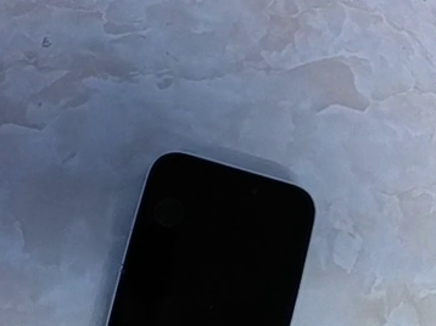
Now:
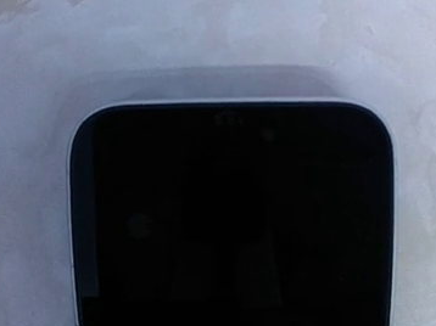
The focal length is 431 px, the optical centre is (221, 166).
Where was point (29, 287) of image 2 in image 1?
[86, 239]
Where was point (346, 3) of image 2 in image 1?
[306, 134]
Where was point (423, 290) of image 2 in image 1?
[312, 302]
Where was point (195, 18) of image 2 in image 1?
[224, 120]
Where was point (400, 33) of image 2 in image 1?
[331, 157]
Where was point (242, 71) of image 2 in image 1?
[241, 155]
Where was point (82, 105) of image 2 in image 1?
[151, 146]
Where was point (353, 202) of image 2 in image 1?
[283, 235]
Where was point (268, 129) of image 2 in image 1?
[250, 186]
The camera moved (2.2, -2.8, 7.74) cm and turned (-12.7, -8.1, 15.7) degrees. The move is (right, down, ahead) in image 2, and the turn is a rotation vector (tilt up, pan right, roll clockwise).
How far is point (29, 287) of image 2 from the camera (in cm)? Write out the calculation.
Same point in image 1: (86, 239)
Lens distortion: too large to triangulate
Depth by eye ≈ 9.7 cm
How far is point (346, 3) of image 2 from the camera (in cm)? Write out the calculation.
Same point in image 1: (306, 134)
Lens distortion: too large to triangulate
Depth by eye ≈ 10.0 cm
